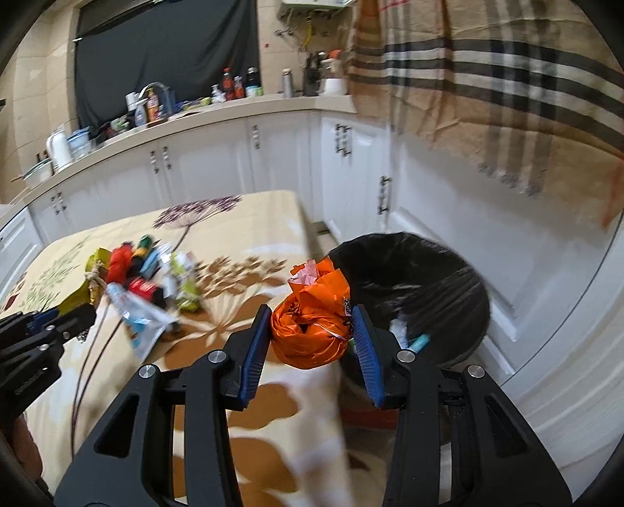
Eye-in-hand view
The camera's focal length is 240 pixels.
Suppose the picture is shown in a mirror. Does the black-lined bin at x=429, y=273 then appear on the left?
A. yes
B. no
-> A. yes
Is the black-lined bin at x=429, y=273 closer to the image's left edge than to its right edge?
A. yes
B. no
-> B. no
